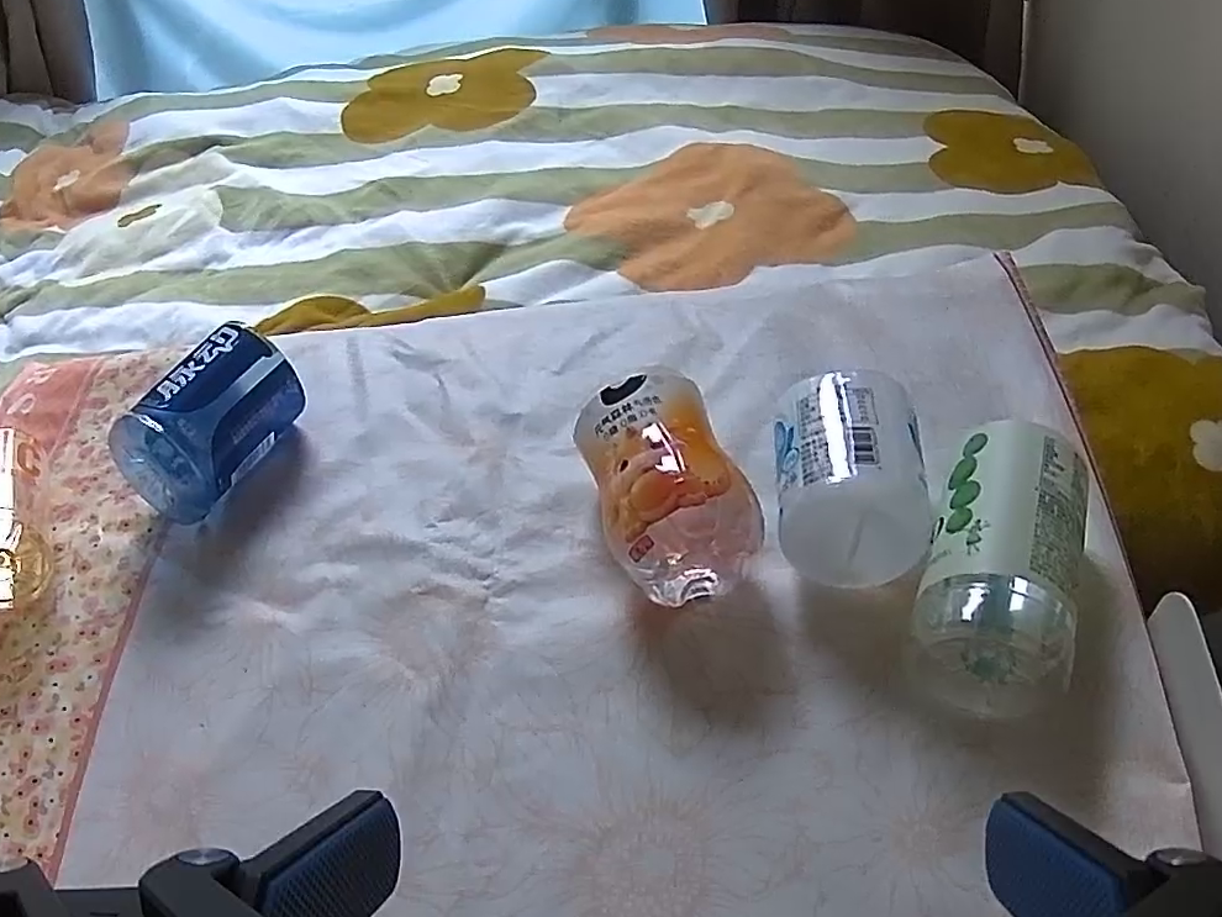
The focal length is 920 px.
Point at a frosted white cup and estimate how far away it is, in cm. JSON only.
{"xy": [854, 522], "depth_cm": 34.6}
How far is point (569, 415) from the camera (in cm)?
43.8
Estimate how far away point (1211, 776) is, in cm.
29.9
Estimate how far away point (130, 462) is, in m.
0.377
